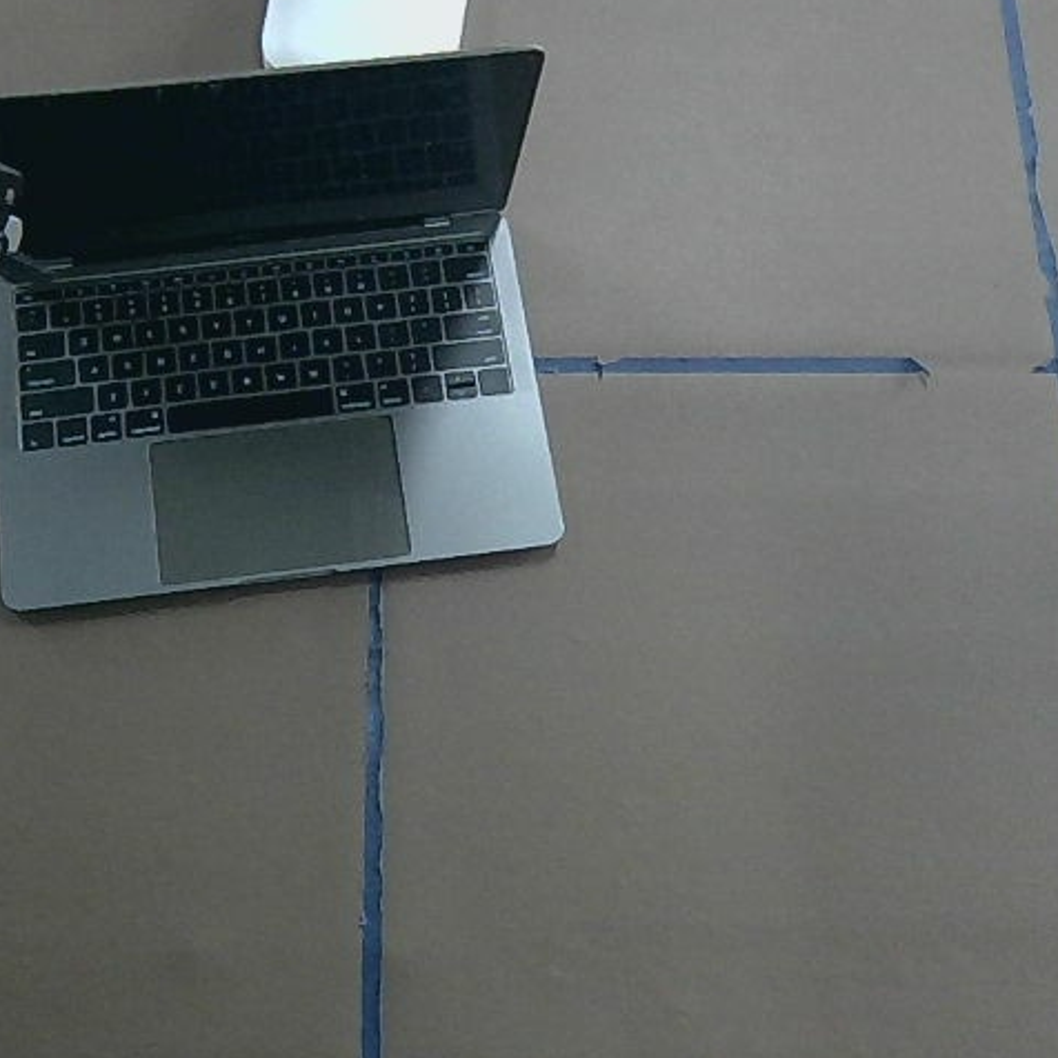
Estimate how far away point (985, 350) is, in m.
0.90
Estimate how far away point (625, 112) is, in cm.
96.7
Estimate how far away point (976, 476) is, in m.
0.88
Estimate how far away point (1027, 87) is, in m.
0.97
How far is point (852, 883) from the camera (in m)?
0.80
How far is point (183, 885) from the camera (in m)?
0.79
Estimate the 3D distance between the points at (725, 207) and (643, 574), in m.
0.24
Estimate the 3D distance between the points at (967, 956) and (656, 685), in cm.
20.6
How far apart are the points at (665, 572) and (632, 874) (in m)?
0.17
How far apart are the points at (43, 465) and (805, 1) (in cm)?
56.0
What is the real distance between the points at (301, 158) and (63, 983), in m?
0.48
